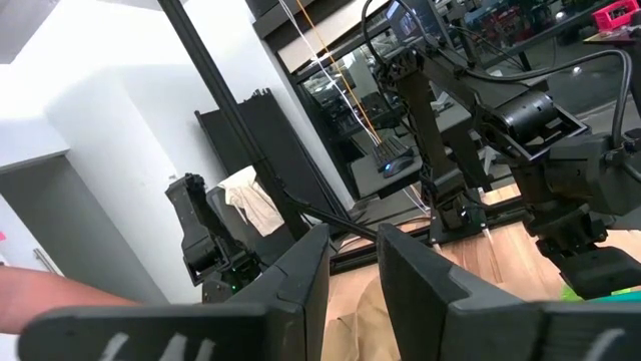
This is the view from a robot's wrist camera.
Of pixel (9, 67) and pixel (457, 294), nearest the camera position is pixel (457, 294).
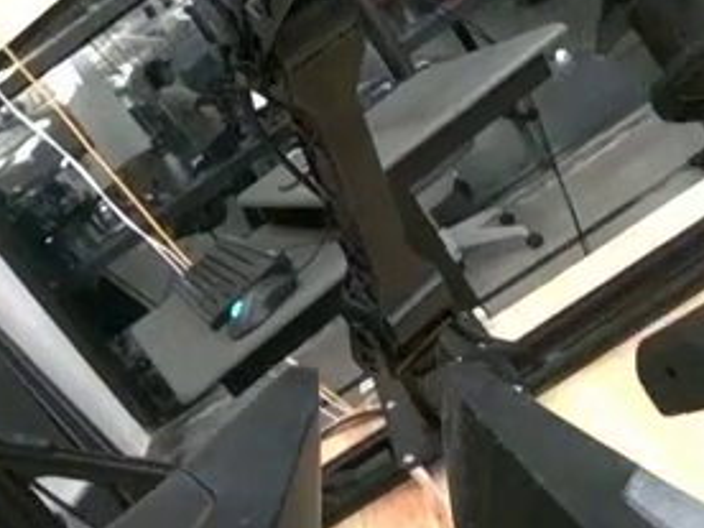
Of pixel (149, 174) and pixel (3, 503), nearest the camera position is pixel (3, 503).
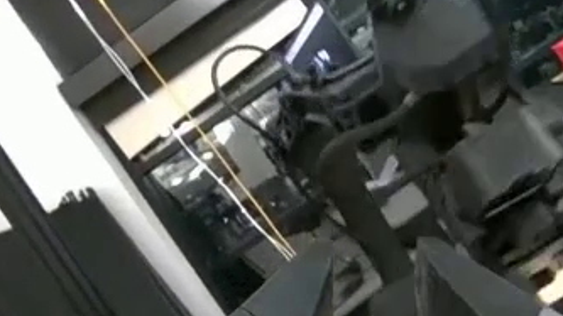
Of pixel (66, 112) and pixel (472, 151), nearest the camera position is pixel (472, 151).
